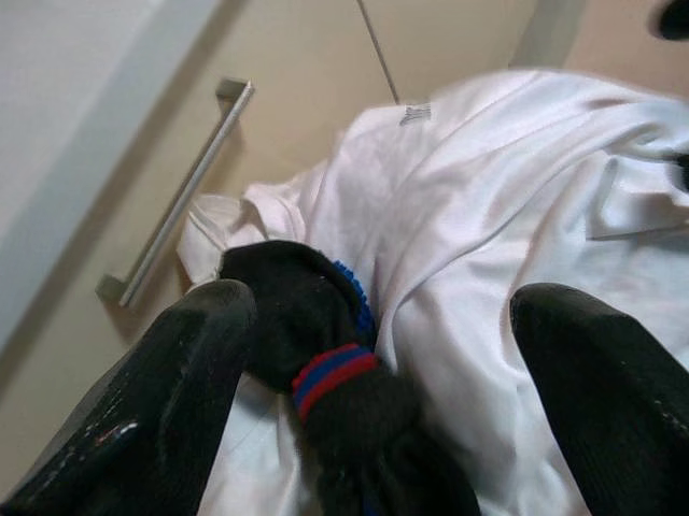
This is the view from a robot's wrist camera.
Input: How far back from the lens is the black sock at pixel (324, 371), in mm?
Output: About 174 mm.
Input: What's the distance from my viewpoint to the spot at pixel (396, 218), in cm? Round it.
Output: I'd estimate 21 cm.
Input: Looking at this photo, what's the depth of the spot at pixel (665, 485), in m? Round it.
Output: The camera is 0.06 m from the spot at pixel (665, 485).
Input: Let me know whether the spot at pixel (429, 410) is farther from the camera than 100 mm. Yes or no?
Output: Yes
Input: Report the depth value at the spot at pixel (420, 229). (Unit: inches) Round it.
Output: 8 in, roughly.
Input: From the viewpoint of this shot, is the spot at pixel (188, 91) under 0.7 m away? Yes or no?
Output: Yes
